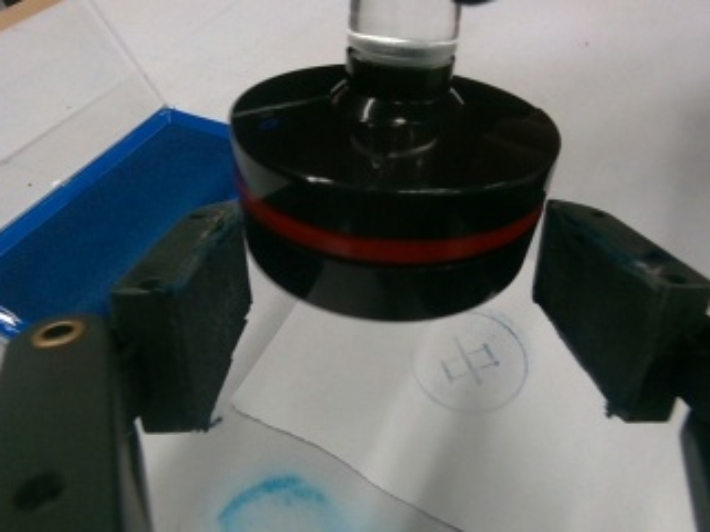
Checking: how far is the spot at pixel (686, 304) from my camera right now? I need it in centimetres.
6.8 cm

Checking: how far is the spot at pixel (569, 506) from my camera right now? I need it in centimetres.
13.2 cm

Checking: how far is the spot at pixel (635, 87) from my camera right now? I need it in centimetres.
26.3 cm

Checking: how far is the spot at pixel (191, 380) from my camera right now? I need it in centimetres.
7.2 cm

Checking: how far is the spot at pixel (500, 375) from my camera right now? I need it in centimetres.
15.9 cm

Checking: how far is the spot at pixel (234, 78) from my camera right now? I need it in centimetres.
30.2 cm

